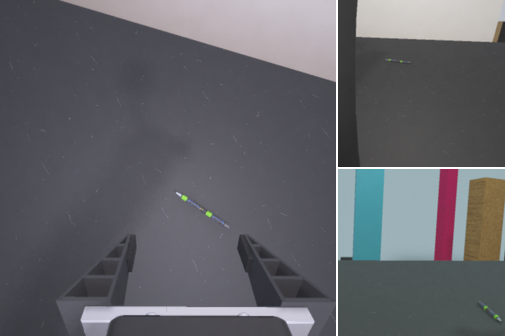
Along the camera's viewing axis, the pen at [203, 210] is 0.38 m out.
Along the camera's viewing axis, the point at [282, 52] is 0.62 m out.
Along the camera's viewing axis, the point at [63, 269] is 0.38 m out.
Along the camera's viewing axis, the point at [310, 64] is 0.63 m out.
Along the camera's viewing axis, the point at [153, 29] is 0.46 m out.
Along the camera's viewing axis, the point at [305, 194] is 0.39 m out.
The direct distance between the point at [153, 29] and the pen at [203, 210] works out to 0.39 m.
